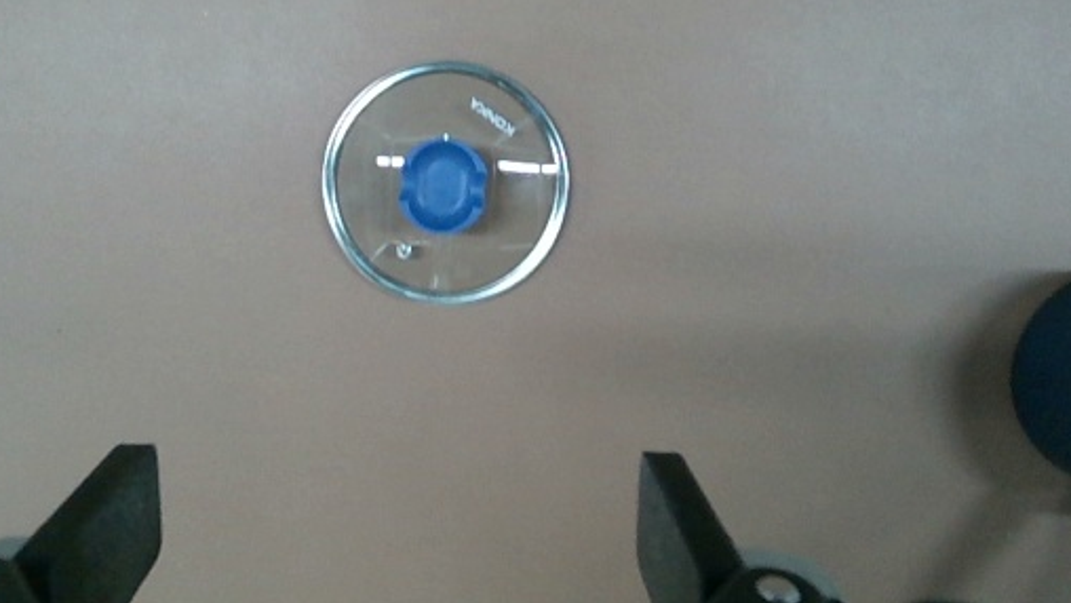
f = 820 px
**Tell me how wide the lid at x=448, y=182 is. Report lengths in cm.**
17.3 cm

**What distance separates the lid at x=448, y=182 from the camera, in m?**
0.524 m

